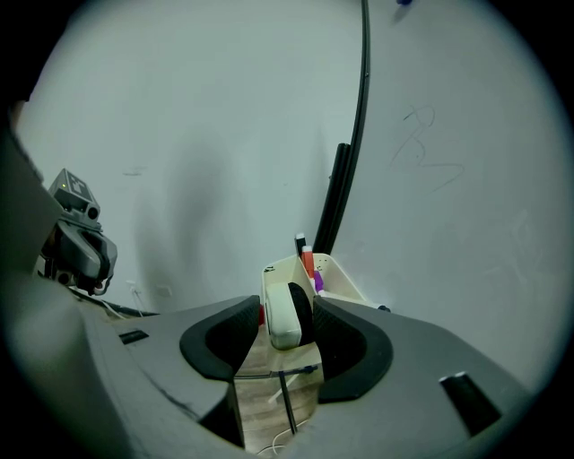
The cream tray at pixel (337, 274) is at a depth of 17.5 centimeters.
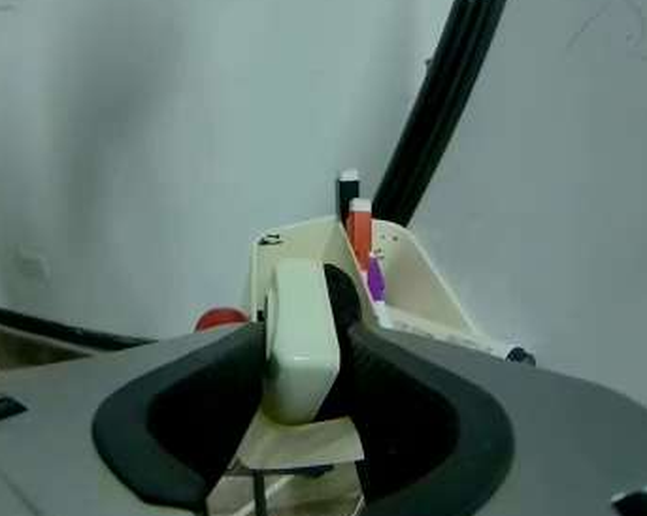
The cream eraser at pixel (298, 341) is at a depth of 10.4 centimeters.
